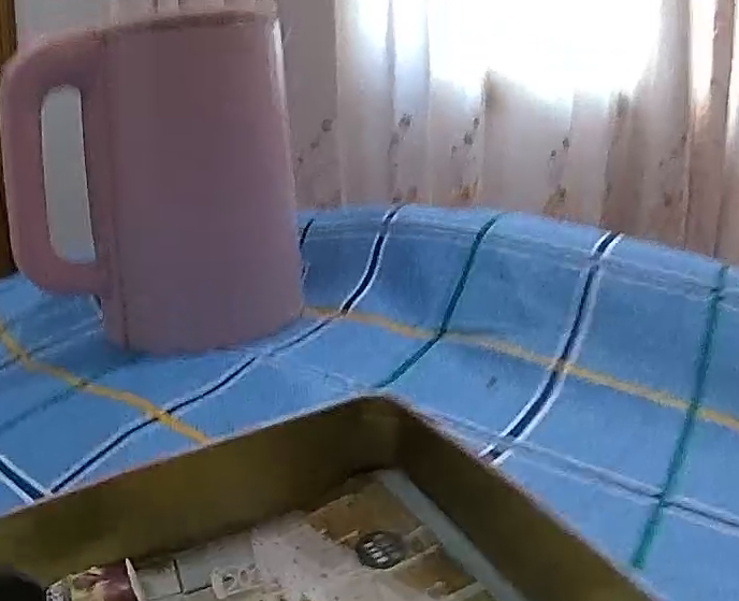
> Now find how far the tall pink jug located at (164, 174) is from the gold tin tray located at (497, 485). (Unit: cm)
27.0cm
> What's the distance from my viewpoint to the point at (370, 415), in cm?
24.8cm
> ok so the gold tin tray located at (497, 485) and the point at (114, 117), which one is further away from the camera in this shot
The point at (114, 117)
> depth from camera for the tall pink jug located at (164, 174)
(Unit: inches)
14.6in
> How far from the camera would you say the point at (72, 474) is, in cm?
27.2cm
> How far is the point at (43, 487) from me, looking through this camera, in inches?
10.4in
